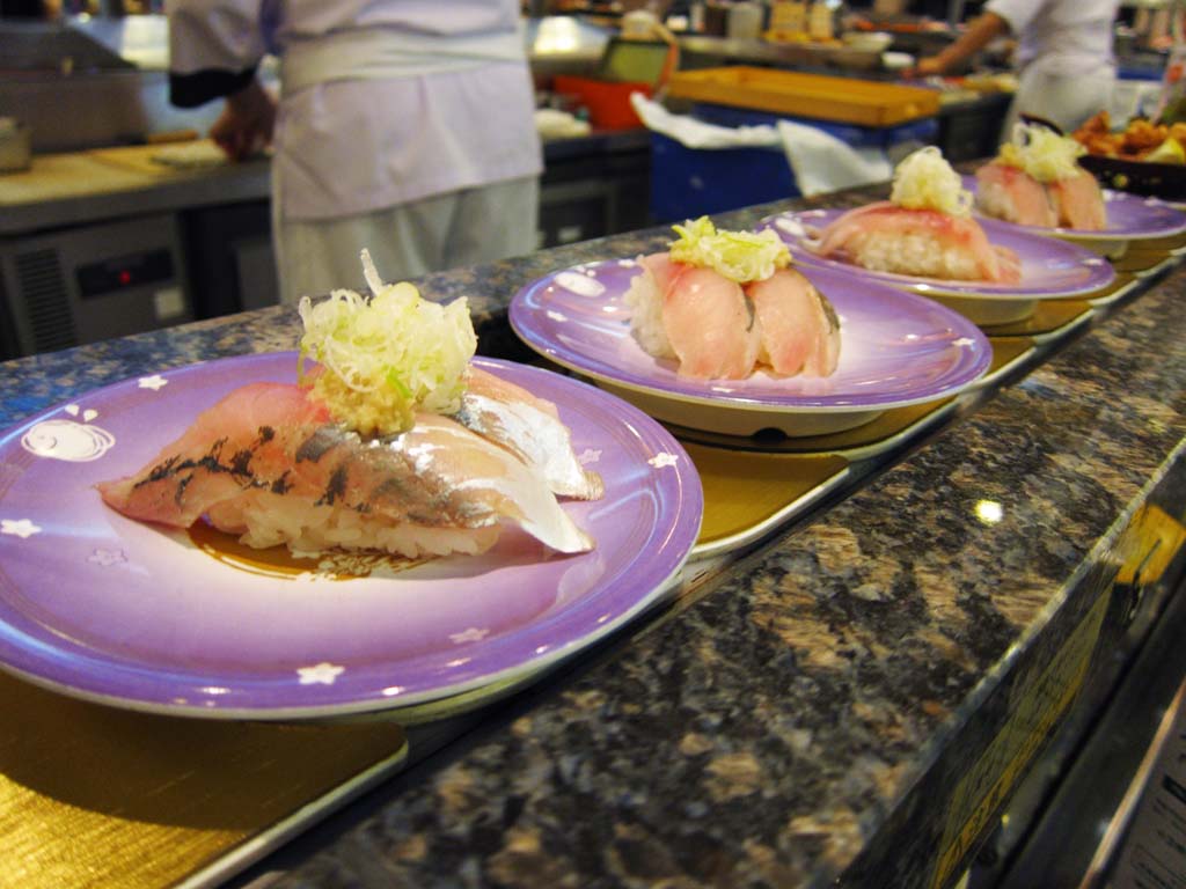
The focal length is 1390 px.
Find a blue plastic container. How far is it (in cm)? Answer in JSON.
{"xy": [751, 166], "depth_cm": 246.5}
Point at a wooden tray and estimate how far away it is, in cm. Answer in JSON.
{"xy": [807, 94], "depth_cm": 251.3}
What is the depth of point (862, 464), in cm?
123.5
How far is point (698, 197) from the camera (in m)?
2.546
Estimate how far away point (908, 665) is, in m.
1.075
